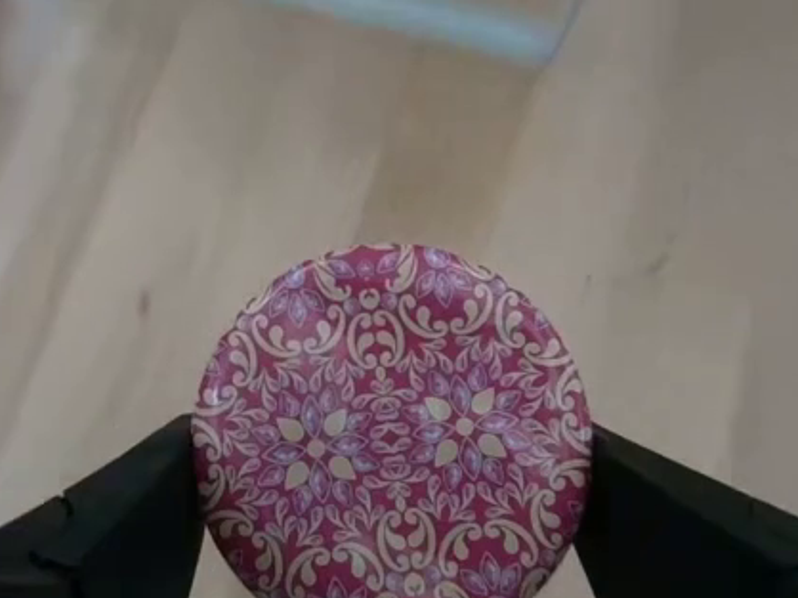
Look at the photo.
Input: Is 3.3 cm more than the distance from the fingertips to the pink patterned candle stick holder near (392, 444)?
Output: Yes
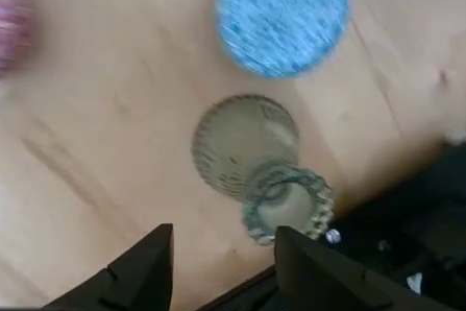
Input: Is 22 cm more than the distance from the fingertips to the blue holder near (281, 33)?
Output: Yes
